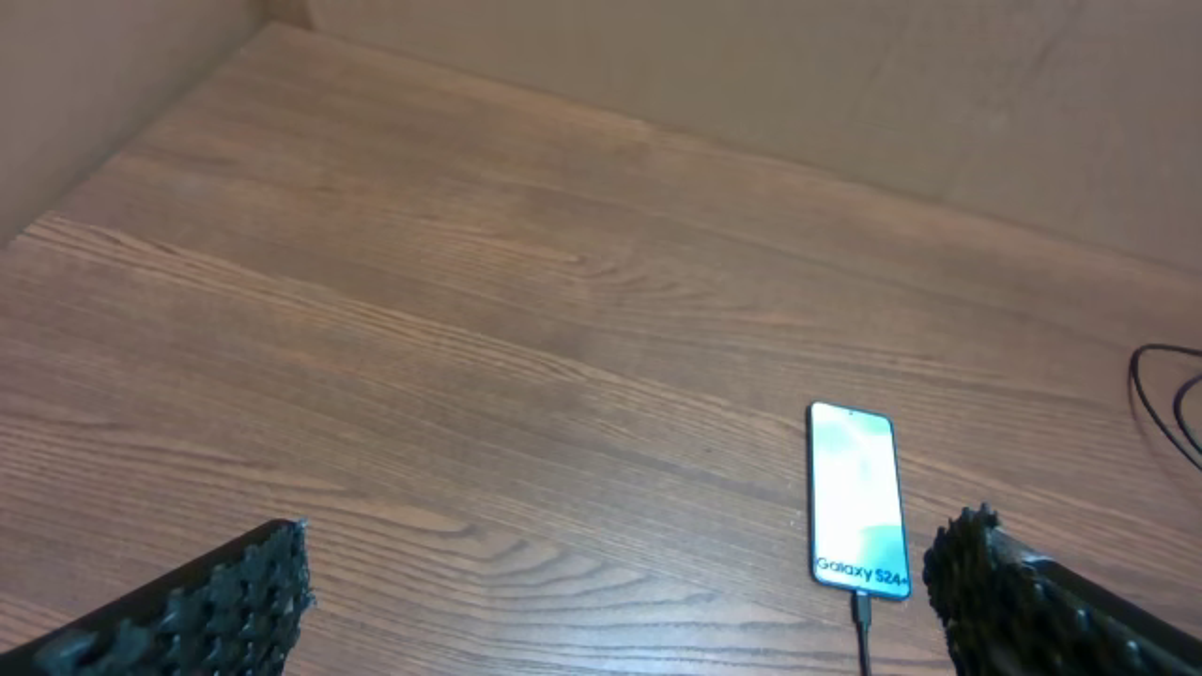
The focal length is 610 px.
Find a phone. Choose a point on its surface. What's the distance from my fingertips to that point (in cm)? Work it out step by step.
Where the fingertips would meet: at (596, 555), depth ≈ 9.5 cm
Phone: at (857, 524), depth ≈ 48.0 cm
Ahead = object depth - fingertip depth = 48.0 - 9.5 = 38.5 cm
Right of the fingertips ≈ 20.2 cm
Down from the fingertips ≈ 11.3 cm
Distance = √(ahead² + right² + down²) = √(38.5² + 20.2² + 11.3²) = 44.9 cm
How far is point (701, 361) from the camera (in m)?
0.555
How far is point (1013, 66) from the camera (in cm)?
62.5
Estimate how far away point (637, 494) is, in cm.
47.3
